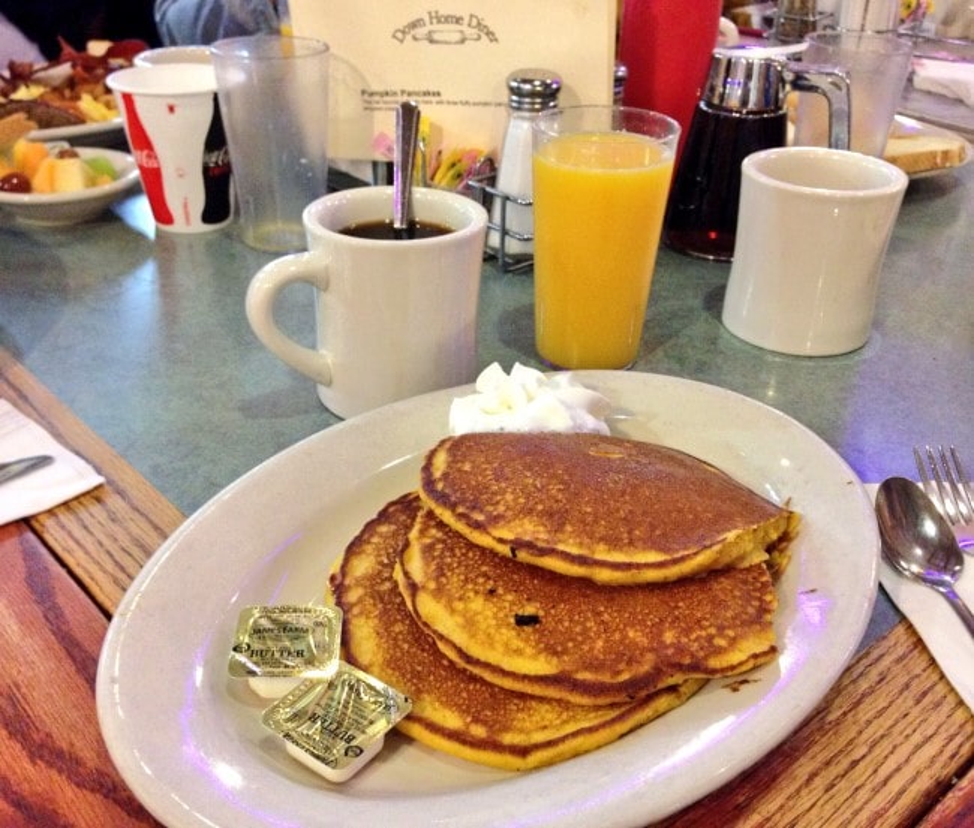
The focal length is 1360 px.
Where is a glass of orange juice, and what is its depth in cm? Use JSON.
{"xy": [597, 229], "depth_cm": 68.7}
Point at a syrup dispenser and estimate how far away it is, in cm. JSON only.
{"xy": [737, 135], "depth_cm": 80.6}
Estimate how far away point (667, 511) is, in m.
0.554
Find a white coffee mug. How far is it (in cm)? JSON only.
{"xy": [381, 298], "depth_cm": 64.3}
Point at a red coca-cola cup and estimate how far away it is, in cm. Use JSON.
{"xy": [177, 142], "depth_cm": 82.5}
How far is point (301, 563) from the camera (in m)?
0.580
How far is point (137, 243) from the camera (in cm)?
85.8
